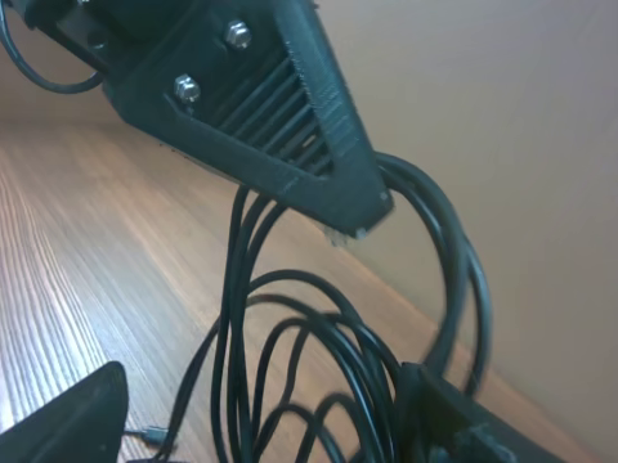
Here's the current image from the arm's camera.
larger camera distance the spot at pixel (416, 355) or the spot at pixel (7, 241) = the spot at pixel (416, 355)
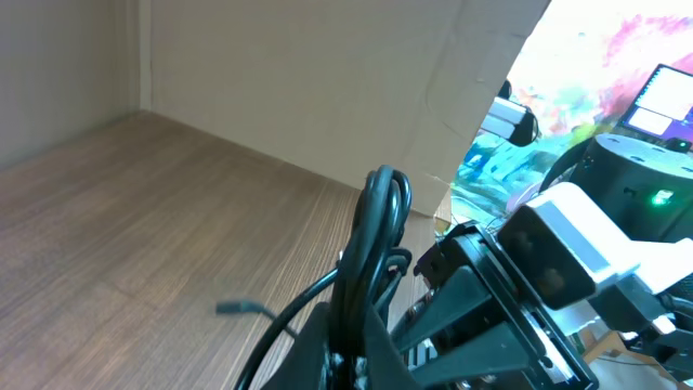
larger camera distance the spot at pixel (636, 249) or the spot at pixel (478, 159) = the spot at pixel (478, 159)
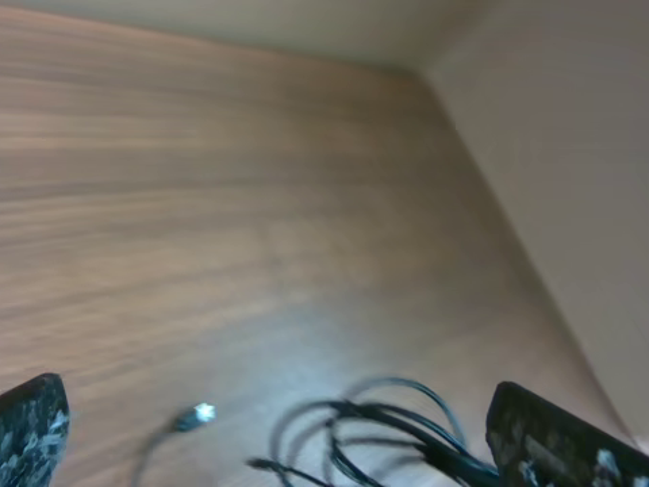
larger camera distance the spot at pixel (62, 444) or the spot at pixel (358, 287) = the spot at pixel (358, 287)
